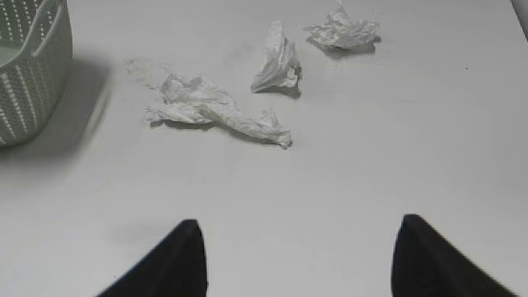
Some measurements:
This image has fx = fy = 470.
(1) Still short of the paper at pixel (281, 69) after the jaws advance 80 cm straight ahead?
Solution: no
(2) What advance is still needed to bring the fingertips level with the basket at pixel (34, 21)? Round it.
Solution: 27 cm
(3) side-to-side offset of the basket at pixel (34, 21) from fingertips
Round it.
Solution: left 19 cm
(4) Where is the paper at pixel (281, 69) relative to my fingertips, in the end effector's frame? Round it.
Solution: left 1 cm, then down 4 cm, then forward 34 cm
